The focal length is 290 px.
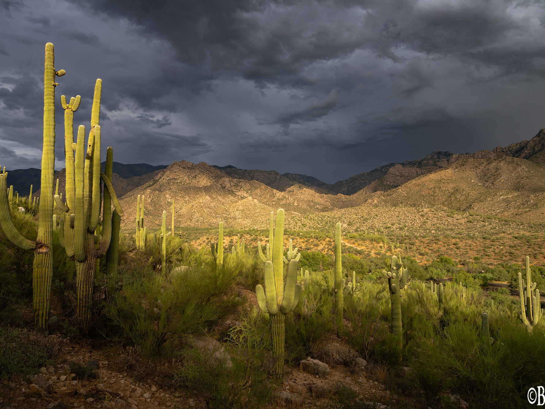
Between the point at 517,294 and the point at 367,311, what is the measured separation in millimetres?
18056

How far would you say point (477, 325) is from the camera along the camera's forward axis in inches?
353

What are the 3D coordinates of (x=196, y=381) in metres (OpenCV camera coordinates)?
(-0.99, 2.33, 3.79)

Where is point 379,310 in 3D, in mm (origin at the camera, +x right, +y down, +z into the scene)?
(3576, 3563, 9420)

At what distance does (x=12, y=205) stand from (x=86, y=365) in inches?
472

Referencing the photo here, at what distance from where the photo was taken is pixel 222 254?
11471mm

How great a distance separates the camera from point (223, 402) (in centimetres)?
362

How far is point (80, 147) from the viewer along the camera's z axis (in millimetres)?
5770

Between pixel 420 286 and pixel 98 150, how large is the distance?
1520cm

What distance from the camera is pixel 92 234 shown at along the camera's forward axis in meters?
5.83

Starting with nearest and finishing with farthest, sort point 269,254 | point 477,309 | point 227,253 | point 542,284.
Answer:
point 269,254 → point 477,309 → point 227,253 → point 542,284

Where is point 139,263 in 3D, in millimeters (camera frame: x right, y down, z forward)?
(-5243, 2343, 11496)

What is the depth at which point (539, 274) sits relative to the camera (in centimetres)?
2357

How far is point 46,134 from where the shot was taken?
560 centimetres

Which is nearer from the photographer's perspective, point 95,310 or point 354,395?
point 354,395

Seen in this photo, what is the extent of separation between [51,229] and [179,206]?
65925 millimetres

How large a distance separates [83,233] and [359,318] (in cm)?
759

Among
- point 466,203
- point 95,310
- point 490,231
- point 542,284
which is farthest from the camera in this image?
point 466,203

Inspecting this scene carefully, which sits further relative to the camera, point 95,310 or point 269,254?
point 269,254

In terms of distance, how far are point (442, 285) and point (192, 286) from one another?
31.2 ft

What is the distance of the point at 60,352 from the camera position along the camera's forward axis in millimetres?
4578

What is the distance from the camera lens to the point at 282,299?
555 centimetres

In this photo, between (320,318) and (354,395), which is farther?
(320,318)
